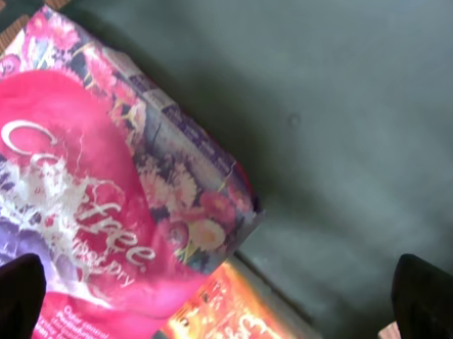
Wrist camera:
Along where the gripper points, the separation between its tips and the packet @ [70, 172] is 44 millimeters.
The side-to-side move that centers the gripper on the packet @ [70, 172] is 55 millimeters left.
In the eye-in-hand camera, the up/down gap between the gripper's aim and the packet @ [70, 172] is 9 millimeters up.
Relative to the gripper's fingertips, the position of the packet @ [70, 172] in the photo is higher.
